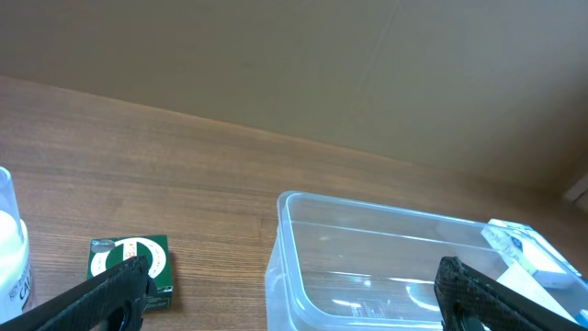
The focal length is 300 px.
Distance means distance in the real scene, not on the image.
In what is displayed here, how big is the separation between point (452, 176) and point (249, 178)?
51.6 centimetres

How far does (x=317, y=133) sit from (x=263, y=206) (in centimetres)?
27.3

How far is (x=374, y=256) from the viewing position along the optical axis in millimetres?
344

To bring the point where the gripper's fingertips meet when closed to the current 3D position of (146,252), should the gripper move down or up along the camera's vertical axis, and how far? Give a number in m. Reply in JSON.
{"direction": "down", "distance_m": 0.042}

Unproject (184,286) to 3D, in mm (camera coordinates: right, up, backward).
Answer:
(-101, -110, -272)

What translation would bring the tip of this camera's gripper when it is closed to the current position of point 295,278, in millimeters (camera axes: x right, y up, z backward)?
(1, -43, -109)

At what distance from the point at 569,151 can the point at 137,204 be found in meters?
0.980

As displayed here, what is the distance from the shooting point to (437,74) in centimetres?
59.3

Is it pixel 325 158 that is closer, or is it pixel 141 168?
pixel 141 168

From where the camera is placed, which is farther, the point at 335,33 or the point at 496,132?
the point at 496,132

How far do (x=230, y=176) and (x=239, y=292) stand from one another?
19.6 cm

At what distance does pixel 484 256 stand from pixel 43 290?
0.443 m

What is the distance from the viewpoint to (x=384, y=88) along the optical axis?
596 mm

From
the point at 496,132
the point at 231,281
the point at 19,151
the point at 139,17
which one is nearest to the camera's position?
the point at 231,281

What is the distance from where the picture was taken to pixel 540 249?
0.333 metres

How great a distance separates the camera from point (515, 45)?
57.9 cm

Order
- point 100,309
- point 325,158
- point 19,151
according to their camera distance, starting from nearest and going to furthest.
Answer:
point 100,309
point 19,151
point 325,158

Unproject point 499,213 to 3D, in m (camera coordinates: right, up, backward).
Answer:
(0.424, -0.099, -0.613)

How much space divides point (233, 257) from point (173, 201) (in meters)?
0.110

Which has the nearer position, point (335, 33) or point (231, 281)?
point (231, 281)

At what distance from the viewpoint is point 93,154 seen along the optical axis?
0.392 meters

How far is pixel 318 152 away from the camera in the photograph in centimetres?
60.5

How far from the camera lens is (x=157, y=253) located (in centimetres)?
26.3

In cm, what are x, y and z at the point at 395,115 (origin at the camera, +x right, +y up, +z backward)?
(21.4, 10.7, -63.3)

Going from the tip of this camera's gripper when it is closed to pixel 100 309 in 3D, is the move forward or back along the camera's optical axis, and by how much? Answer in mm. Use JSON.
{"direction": "back", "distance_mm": 23}

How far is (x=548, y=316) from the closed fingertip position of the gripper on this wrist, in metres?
0.063

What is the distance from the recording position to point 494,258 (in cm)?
35.4
